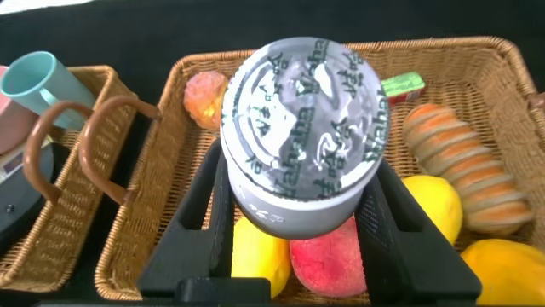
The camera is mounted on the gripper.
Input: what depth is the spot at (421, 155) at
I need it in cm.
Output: 29.3 cm
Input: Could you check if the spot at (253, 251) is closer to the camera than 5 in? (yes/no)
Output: no
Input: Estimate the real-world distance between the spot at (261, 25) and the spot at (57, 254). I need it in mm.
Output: 436 mm
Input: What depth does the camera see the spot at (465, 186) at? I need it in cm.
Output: 25.5 cm
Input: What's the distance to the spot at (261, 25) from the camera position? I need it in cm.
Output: 47.0 cm
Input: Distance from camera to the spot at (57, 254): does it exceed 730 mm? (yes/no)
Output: no
